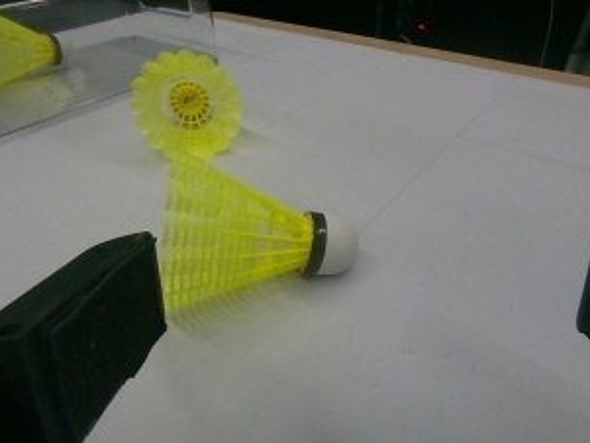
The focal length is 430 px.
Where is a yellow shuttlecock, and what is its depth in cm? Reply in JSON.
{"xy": [187, 106], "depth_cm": 26.5}
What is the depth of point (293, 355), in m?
0.156
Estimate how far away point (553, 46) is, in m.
1.233
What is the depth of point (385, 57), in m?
0.420
